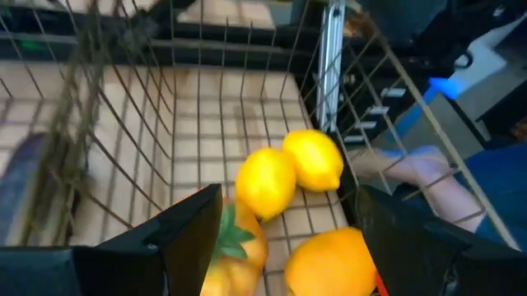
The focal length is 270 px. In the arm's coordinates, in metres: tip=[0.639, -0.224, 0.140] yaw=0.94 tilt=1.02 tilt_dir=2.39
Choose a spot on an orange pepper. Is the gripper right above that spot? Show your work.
Orange pepper: at (235, 247)
Where the gripper would land: (257, 254)
Error right in the image: about -0.014 m
Error up in the image: about 0.001 m
Image right, in the arm's axes = (cos(yaw), sin(yaw)) = (cos(0.94), sin(0.94)) = (0.590, 0.808)
Image up, in the arm's axes = (-sin(yaw), cos(yaw)) = (-0.808, 0.590)
Move = error right * image right + error up * image up = -0.014 * (0.590, 0.808) + 0.001 * (-0.808, 0.590) = (-0.009, -0.011) m
Target = tip + move = (0.639, -0.224) + (-0.009, -0.011) = (0.630, -0.235) m
Distance to move = sqrt((-0.009)^2 + (-0.011)^2) = 0.014 m
Lined up (within 0.02 m)? 0.014 < 0.02, so yes
